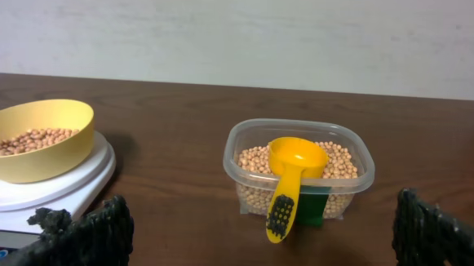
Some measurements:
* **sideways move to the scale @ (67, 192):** 20.3 centimetres to the left
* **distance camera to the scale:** 27.9 centimetres
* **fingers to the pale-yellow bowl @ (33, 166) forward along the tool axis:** 14.0 centimetres
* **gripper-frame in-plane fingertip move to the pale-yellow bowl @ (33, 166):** 21.7 centimetres to the left, then 6.7 centimetres down
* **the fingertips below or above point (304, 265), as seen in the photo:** Above
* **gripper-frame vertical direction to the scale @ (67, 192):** Down
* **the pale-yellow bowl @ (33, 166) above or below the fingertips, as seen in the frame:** Above
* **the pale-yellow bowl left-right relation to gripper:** Left
